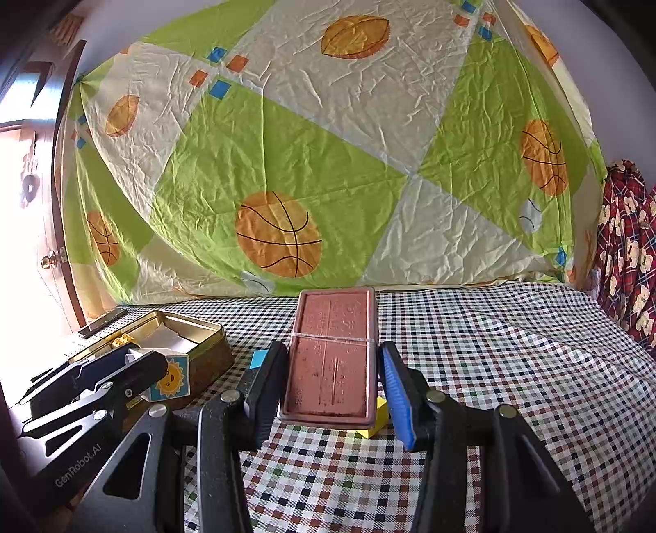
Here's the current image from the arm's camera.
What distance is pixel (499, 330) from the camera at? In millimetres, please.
289 mm
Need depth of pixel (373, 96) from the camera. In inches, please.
13.3 in
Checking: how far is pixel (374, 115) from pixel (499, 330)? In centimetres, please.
38.5 cm
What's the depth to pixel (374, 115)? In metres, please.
0.349 m
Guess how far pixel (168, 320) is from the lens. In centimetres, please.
36.3 cm
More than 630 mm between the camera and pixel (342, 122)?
no
